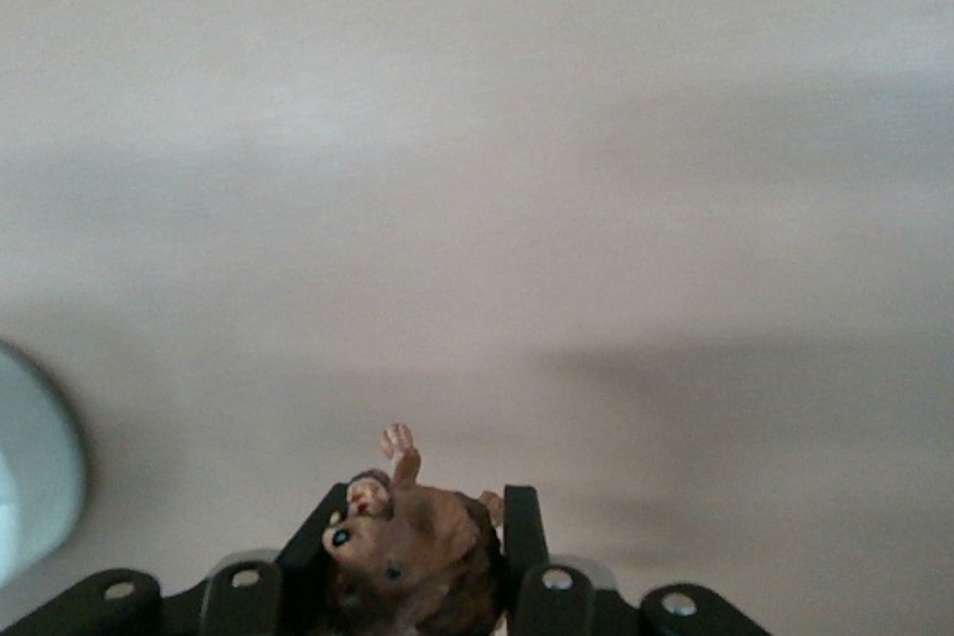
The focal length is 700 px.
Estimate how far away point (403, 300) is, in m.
0.258
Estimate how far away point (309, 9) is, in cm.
24.0
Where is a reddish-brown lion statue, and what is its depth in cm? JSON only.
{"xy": [412, 566], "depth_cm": 11.9}
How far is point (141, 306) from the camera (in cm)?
27.8
